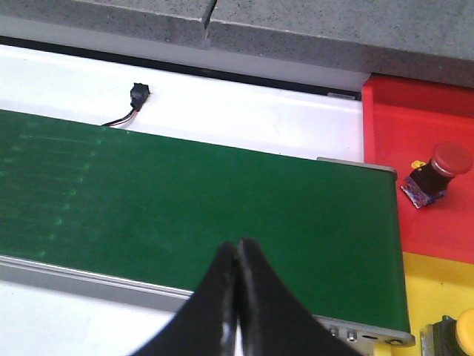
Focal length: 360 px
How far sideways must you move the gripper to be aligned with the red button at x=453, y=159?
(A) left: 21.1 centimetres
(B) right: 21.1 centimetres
B
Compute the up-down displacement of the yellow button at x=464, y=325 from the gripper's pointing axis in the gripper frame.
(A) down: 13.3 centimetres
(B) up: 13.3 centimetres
A
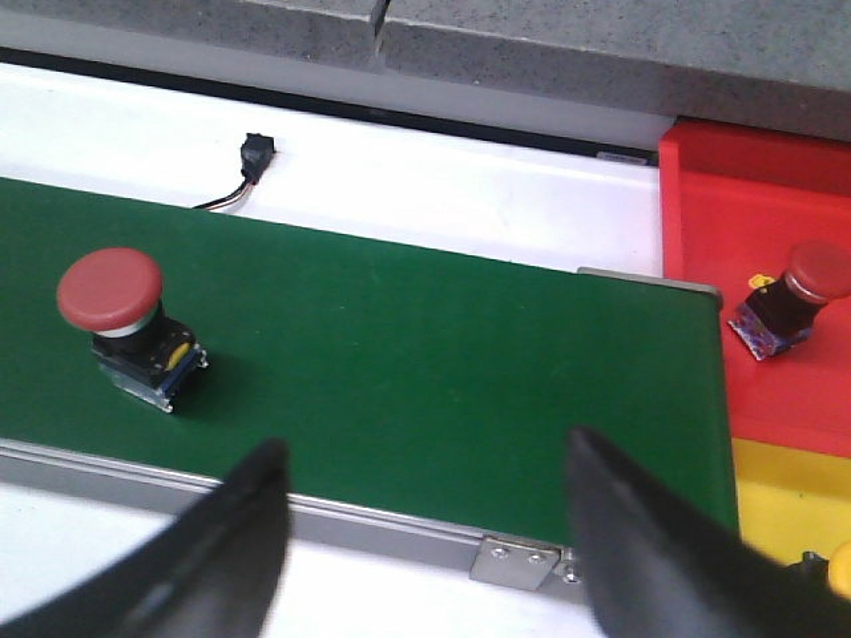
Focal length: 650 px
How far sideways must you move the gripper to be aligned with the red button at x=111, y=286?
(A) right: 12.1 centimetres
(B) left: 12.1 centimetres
B
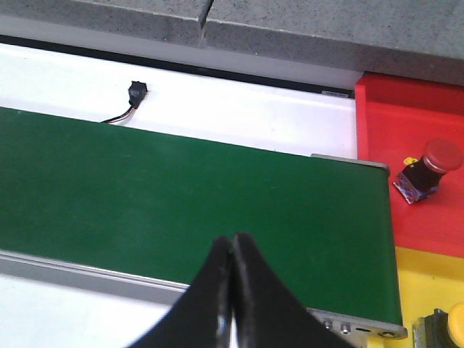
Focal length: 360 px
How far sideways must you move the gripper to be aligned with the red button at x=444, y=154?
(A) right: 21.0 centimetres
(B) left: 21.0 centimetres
A
